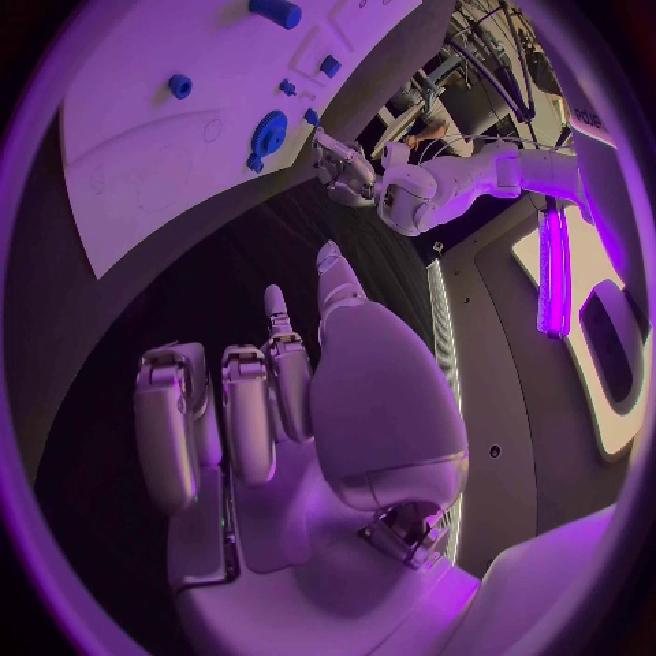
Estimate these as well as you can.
[INFO] closest to lens, pixel (446, 309) or pixel (424, 264): pixel (446, 309)
[INFO] pixel (469, 392) observed depth: 1.1 m
[INFO] camera-nearest of pixel (223, 151) and pixel (461, 295): pixel (223, 151)
